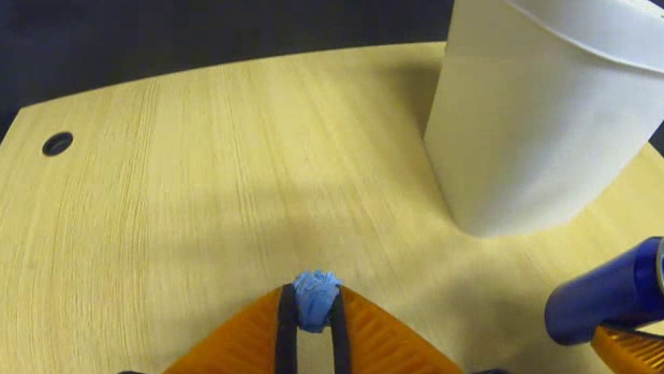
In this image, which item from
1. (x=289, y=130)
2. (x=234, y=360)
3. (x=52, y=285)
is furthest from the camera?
(x=289, y=130)

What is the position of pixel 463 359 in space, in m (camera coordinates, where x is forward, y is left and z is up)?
(0.205, -0.095, -0.143)

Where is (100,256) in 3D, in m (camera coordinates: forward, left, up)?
(0.229, 0.185, -0.070)

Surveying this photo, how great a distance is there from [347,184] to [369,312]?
0.189 metres

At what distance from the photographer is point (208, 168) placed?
29.2cm

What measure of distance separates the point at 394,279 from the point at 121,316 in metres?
0.205

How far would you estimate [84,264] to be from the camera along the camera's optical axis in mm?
222

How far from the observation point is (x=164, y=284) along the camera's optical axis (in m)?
0.225

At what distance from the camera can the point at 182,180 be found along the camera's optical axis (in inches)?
11.09

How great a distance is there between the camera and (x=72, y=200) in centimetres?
25.4

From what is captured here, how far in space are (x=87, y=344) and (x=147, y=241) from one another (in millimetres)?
113

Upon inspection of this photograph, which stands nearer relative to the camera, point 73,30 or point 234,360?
point 234,360

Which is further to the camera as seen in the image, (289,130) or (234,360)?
(289,130)

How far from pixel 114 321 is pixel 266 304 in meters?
0.174

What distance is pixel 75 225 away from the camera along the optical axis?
24.1 cm

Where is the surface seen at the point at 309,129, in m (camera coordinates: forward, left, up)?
(0.328, 0.022, 0.063)

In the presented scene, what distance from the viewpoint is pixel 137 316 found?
0.207m

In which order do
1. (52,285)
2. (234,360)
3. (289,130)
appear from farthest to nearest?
(289,130) → (52,285) → (234,360)

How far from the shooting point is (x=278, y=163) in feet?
0.986

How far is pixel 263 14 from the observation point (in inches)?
12.26

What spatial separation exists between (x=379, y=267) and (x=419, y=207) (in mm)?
70

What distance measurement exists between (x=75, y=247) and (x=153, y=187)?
96mm
